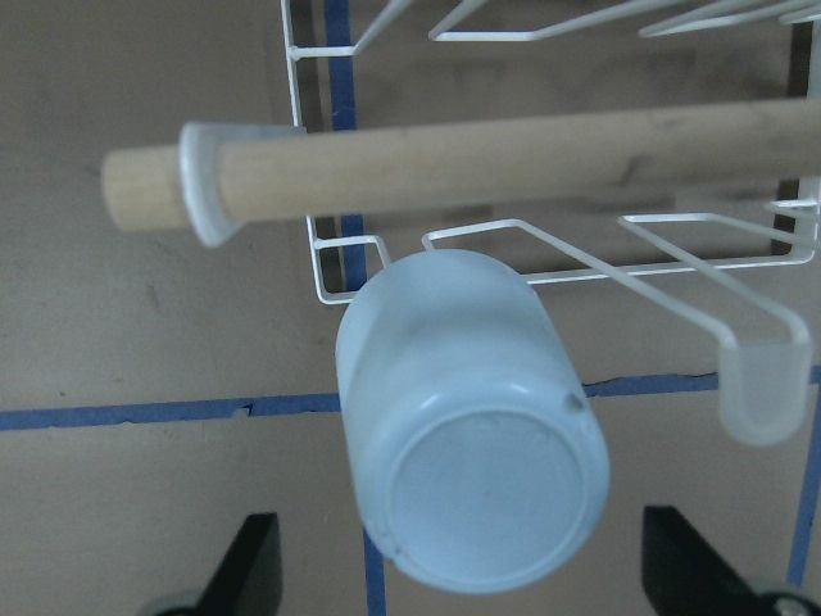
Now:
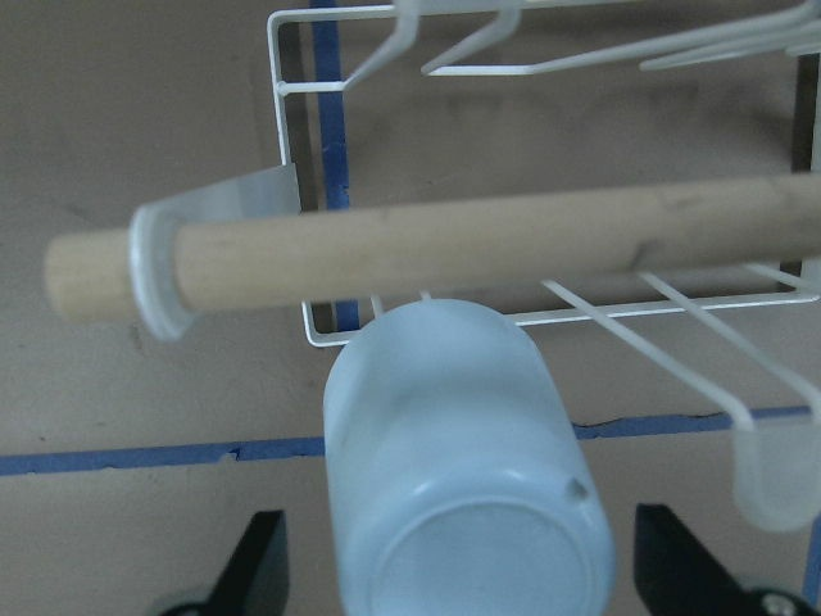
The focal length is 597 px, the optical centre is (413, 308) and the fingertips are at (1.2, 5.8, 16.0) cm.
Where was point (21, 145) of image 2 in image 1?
[42, 109]
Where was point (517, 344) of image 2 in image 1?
[519, 287]
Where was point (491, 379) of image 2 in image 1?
[496, 312]
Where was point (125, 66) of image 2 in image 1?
[143, 31]
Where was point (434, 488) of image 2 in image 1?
[443, 399]
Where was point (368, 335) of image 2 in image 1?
[379, 280]
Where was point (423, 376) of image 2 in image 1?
[433, 309]
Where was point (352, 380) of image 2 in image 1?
[365, 318]
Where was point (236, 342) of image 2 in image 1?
[249, 300]
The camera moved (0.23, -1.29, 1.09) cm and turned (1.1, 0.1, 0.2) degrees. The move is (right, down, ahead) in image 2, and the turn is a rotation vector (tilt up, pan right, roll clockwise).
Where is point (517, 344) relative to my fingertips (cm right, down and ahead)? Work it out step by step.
Match in image 1: (519, 287)
Lens distortion: small
Without the rotation = (519, 287) rotated by (-1.1, -0.1, -0.2) degrees = (518, 298)
Disparity in y = 298 - 344 = -46 px
Pixels from centre = 298 - 308 = -10 px
Depth = (focal length · move down - pixels from centre · move ahead) / disparity = (597 · (-1.29) - (-10) · 1.09) / (-46) = (-770.13 - (-10.9)) / (-46) = -759.23 / (-46) = 16.5 cm
Right of the camera = (x - centre x) · depth / focal length = (517 - 413) · 16.5 / 597 = 2.9 cm
Down from the camera = (y - centre y) · depth / focal length = (344 - 308) · 16.5 / 597 = 1.0 cm
From the fingertips = (right, down, depth) - fingertips = (2.9, 1.0, 16.5) - (1.2, 5.8, 16.0) = (1.7, -4.8, 0.5) cm
Between the fingers? no
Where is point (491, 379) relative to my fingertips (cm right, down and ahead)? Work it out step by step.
Match in image 1: (496, 312)
Lens distortion: small
Without the rotation = (496, 312) rotated by (-1.1, -0.1, -0.2) degrees = (495, 323)
Disparity in y = 323 - 379 = -56 px
Pixels from centre = 323 - 308 = 15 px
Depth = (focal length · move down - pixels from centre · move ahead) / disparity = (597 · (-1.29) - 15 · 1.09) / (-56) = (-770.13 - 16.35) / (-56) = -786.48 / (-56) = 14.0 cm
Right of the camera = (x - centre x) · depth / focal length = (491 - 413) · 14.0 / 597 = 1.8 cm
Down from the camera = (y - centre y) · depth / focal length = (379 - 308) · 14.0 / 597 = 1.7 cm
From the fingertips = (right, down, depth) - fingertips = (1.8, 1.7, 14.0) - (1.2, 5.8, 16.0) = (0.6, -4.1, -2.0) cm
Between the fingers? no
